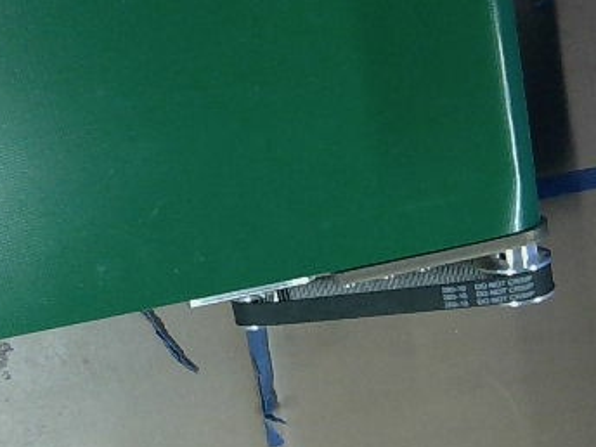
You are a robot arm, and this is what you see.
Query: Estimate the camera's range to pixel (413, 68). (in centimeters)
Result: Around 27.8 cm
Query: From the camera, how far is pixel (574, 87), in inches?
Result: Around 14.0 in
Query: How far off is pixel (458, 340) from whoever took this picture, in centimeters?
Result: Around 38.3 cm
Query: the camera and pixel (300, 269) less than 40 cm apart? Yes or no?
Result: Yes
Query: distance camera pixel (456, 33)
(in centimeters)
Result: Around 27.6 cm
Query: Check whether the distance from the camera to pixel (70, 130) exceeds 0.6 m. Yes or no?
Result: No
